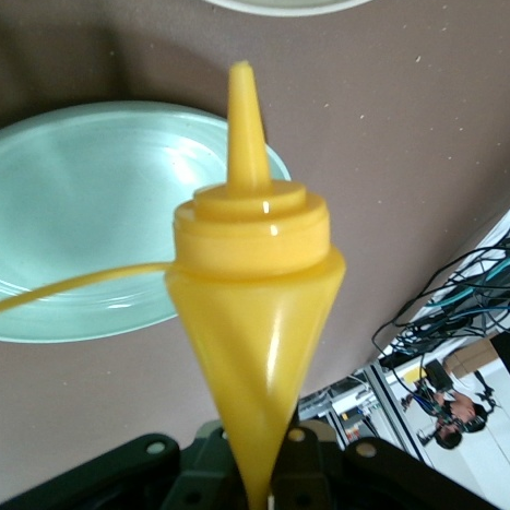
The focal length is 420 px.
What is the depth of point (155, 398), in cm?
56.4
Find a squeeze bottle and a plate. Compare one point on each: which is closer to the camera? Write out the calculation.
Squeeze bottle: at (253, 277), depth: about 10.2 cm
Plate: at (72, 192), depth: about 21.4 cm
Comparison: 10.2 < 21.4
Closer: squeeze bottle
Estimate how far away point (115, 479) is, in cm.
9.7
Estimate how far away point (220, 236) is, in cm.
10.0
